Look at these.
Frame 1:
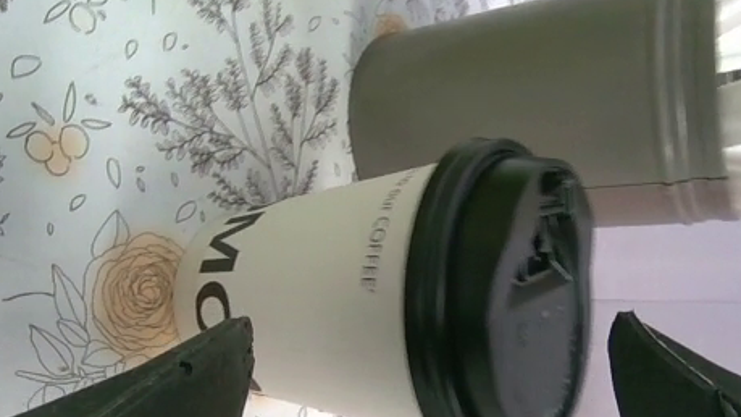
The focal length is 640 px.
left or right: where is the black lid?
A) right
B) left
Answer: A
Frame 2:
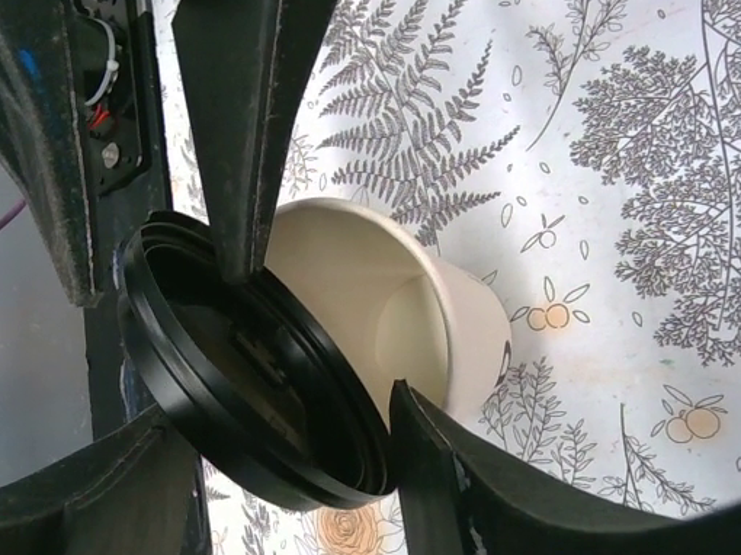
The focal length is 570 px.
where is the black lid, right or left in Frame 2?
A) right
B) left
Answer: B
